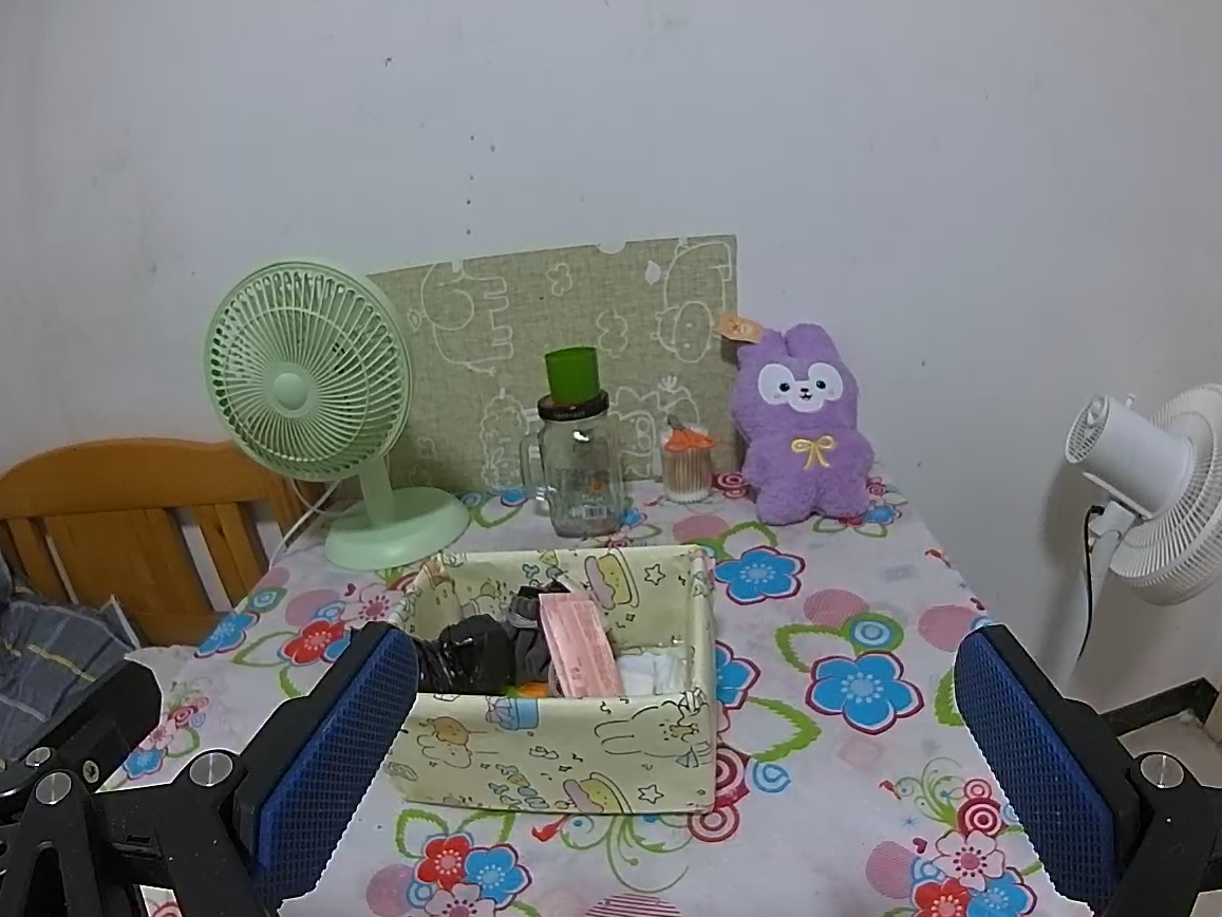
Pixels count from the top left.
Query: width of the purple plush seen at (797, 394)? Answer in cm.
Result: Around 11.9 centimeters
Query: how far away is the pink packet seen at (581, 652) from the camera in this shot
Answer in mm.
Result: Around 361 millimeters
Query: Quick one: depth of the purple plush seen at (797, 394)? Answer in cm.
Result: Around 66.1 centimeters
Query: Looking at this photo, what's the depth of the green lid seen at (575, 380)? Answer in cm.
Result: Around 61.3 centimeters
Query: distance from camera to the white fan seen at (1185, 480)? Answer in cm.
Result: Around 60.3 centimeters
